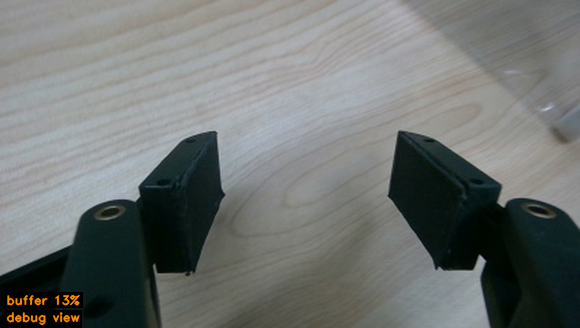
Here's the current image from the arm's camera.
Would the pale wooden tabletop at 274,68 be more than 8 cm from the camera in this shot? yes
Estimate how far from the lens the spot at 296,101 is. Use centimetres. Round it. about 14 cm
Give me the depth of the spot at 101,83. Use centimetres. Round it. about 14 cm
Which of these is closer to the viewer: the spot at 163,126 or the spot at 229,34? the spot at 163,126
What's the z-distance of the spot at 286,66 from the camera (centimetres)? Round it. about 15 cm
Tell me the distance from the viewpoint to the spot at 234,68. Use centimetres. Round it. about 15 cm
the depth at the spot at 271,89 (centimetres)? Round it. about 15 cm
